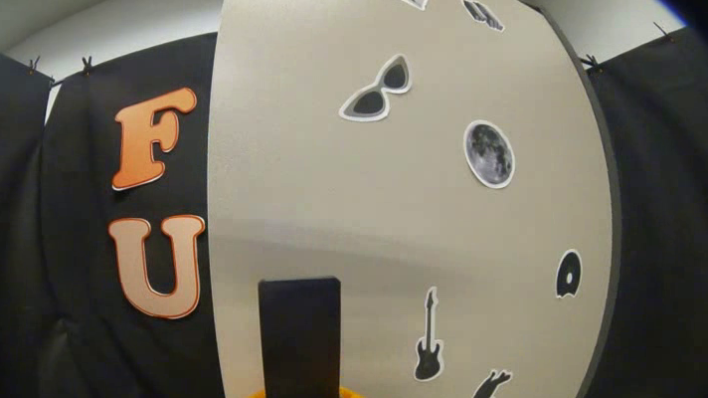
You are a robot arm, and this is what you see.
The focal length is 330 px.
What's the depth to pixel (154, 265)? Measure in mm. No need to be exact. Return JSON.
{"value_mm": 659}

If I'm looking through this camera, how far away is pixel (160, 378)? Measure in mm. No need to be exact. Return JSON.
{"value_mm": 610}

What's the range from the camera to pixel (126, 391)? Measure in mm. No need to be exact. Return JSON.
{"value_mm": 587}

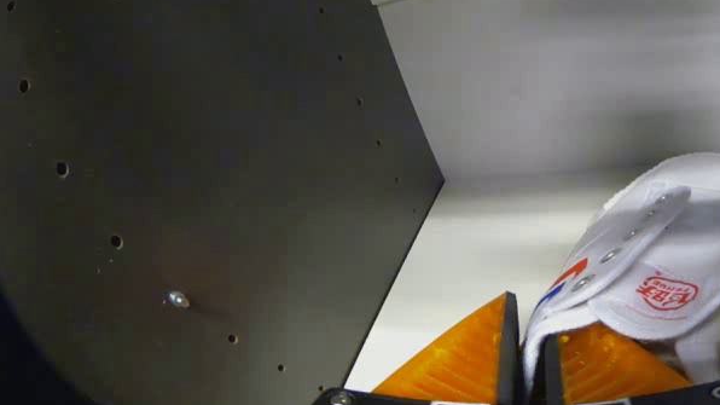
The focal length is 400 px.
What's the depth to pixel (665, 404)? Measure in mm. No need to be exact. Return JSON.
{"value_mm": 55}

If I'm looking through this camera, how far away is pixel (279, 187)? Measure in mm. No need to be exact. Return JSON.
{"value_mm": 178}

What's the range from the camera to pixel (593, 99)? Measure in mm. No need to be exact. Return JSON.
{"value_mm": 193}

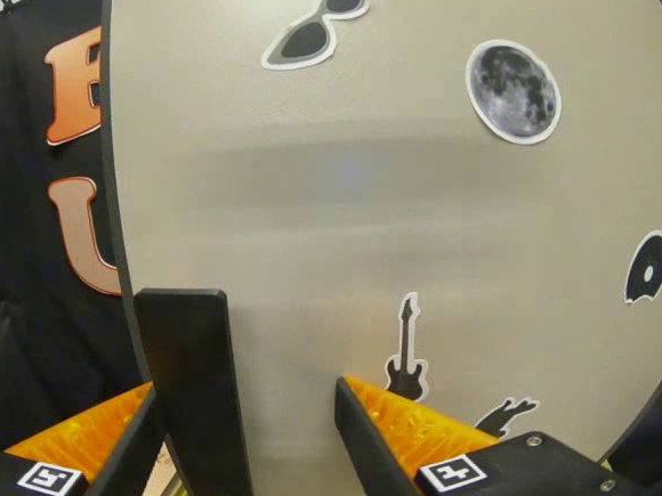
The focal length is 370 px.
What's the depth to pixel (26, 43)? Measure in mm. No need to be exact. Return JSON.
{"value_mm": 573}

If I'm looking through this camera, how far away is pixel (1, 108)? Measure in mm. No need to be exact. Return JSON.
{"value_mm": 593}

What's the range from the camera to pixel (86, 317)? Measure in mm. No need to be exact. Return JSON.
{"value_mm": 712}

